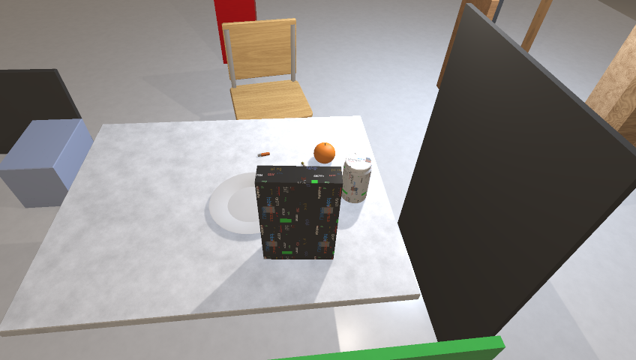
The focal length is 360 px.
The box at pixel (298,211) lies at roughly 87.6 cm from the camera.
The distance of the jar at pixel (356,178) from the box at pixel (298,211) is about 28.7 cm.
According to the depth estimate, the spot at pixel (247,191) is 119.8 cm from the camera.
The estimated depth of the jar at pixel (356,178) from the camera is 109.7 cm.
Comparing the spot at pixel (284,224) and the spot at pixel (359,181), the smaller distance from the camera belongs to the spot at pixel (284,224).
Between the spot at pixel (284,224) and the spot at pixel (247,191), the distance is 33.2 cm.
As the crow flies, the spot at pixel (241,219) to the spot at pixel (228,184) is 15.0 cm.
